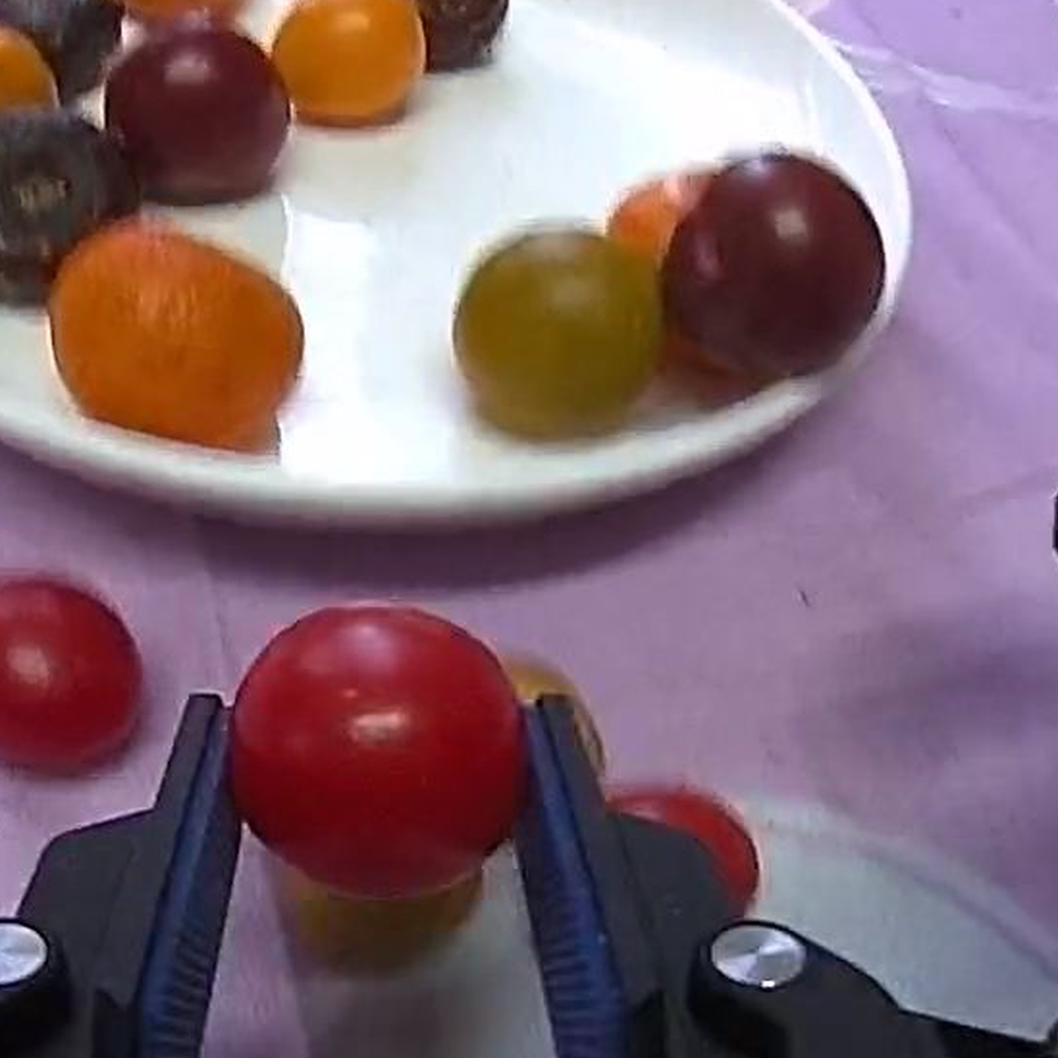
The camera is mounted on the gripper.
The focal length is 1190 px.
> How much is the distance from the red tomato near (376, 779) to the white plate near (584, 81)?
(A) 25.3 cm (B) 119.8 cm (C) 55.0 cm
A
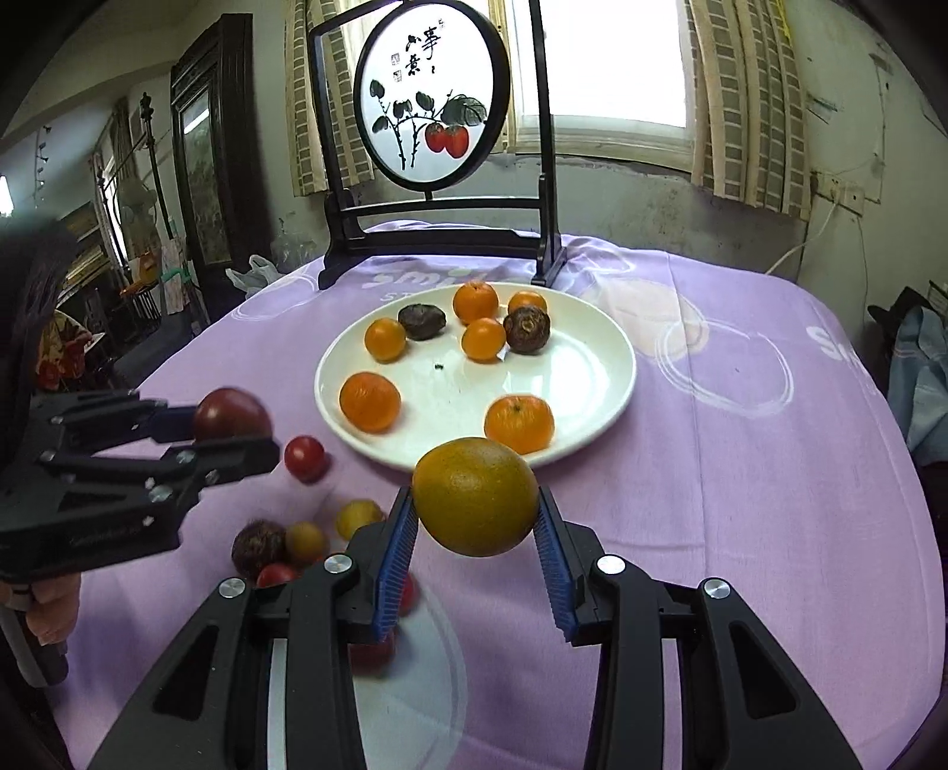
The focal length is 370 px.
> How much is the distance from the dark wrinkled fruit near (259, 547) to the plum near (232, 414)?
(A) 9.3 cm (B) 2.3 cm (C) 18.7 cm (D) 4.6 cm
A
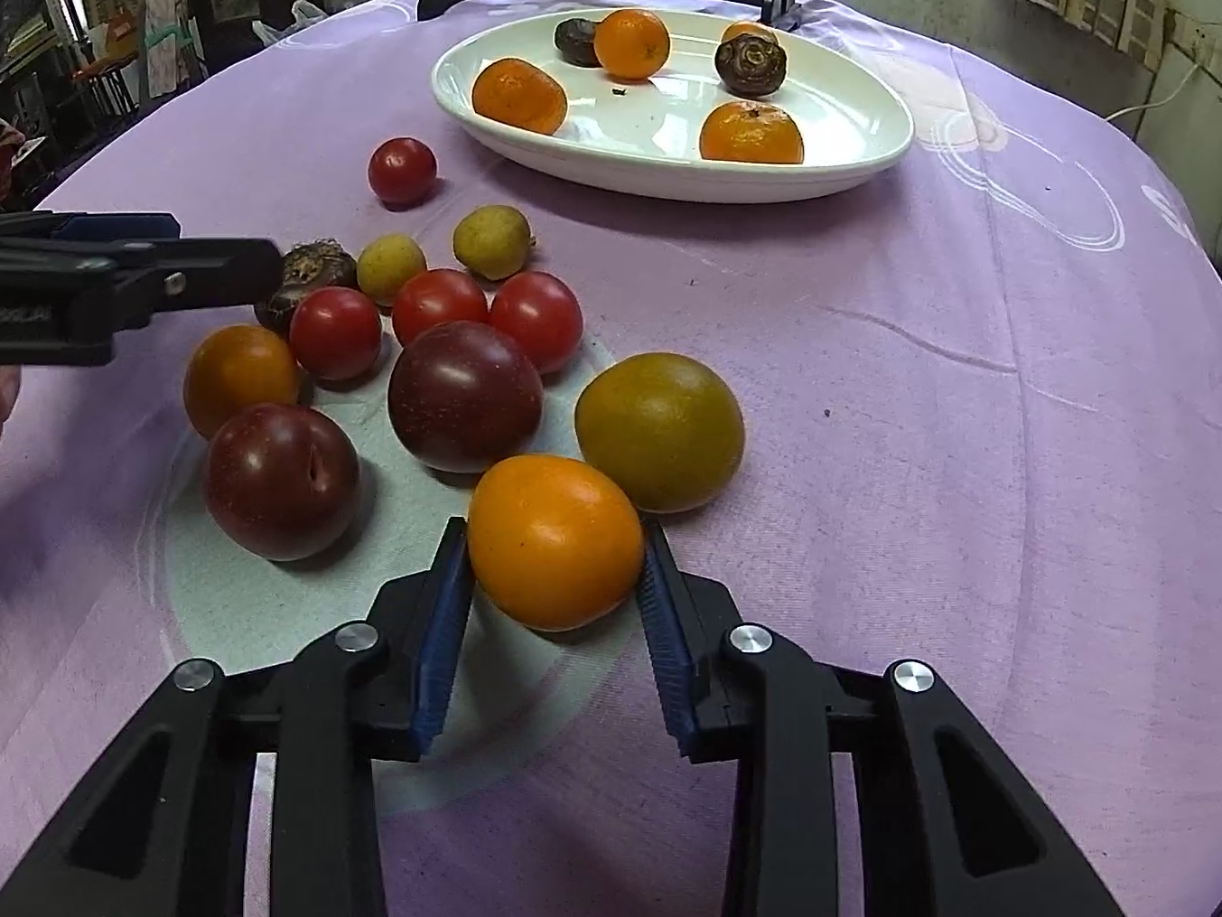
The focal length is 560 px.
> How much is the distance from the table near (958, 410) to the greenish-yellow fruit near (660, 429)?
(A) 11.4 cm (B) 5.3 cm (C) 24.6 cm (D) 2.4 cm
A
